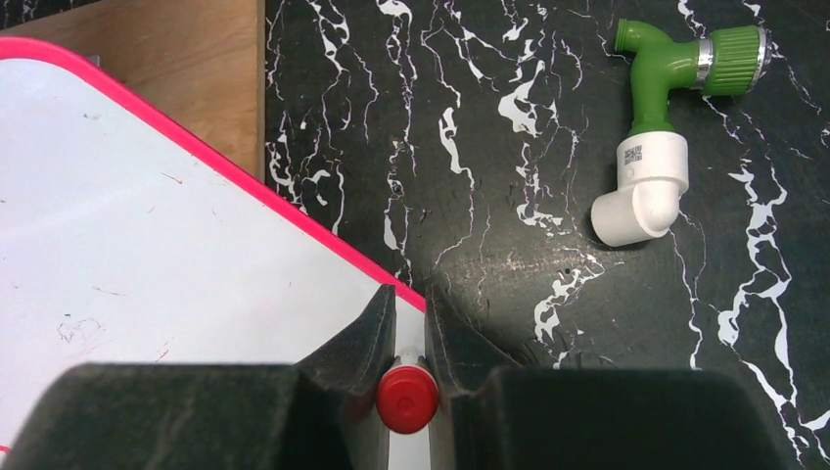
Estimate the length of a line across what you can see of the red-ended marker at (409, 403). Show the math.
Physical span ≈ 1.4 cm
Edges: (391, 367), (421, 427)
Span in the image = √((421 − 391)² + (427 − 367)²) = 67 px
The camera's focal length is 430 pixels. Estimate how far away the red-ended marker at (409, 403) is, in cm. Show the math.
Distance = focal length × physical span / span in the image = 430 × 1.4 / 67 = 9.0 cm
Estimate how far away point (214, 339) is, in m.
0.176
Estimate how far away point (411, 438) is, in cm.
22.5
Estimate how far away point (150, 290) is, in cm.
16.3
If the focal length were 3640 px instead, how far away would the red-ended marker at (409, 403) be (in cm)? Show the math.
Distance = focal length × physical span / span in the image = 3640 × 1.4 / 67 = 76.1 cm
